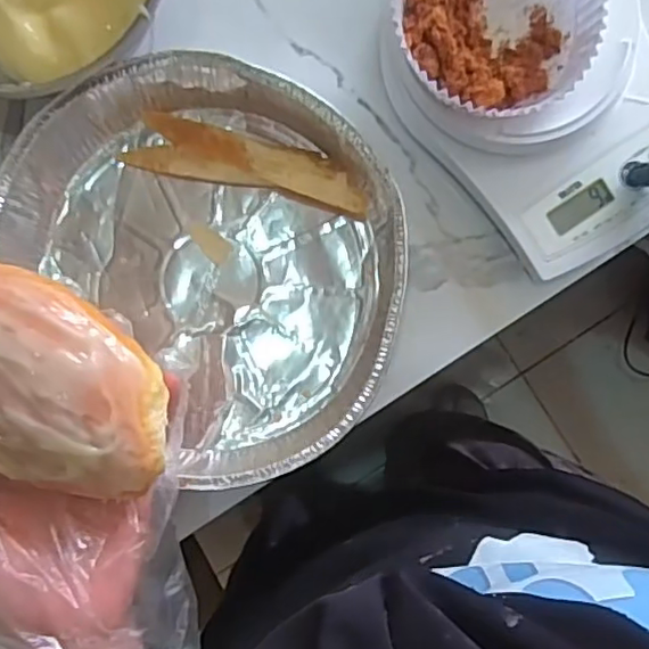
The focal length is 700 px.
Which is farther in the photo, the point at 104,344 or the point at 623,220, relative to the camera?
the point at 623,220

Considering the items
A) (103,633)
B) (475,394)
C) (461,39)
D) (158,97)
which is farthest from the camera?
(475,394)

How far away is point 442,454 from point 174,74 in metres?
0.379

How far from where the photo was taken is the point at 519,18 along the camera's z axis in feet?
1.234

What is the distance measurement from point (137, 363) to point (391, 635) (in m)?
0.188

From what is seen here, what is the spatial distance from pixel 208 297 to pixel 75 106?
0.121 m

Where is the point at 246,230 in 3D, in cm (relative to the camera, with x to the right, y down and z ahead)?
(-4.4, -5.3, 41.6)

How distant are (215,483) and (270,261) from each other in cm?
13.2

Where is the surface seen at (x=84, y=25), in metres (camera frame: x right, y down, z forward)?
(-0.128, -0.160, 0.405)

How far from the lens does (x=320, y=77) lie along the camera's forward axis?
42.0 cm

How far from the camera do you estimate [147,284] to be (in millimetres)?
417

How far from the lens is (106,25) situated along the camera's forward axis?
1.327 ft

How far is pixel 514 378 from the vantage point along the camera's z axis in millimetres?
1213

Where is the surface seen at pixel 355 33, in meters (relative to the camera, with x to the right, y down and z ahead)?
(0.020, -0.168, 0.425)

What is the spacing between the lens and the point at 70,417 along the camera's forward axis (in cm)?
30.3

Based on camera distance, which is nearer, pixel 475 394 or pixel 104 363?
pixel 104 363

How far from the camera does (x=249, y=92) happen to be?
0.397m

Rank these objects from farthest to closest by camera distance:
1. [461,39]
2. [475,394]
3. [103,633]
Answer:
[475,394] → [461,39] → [103,633]

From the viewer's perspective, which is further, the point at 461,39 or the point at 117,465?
the point at 461,39

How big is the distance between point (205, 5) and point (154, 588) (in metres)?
0.319

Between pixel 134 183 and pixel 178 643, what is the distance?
0.835 feet

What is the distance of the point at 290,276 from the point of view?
0.415m

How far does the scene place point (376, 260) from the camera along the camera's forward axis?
40.6cm
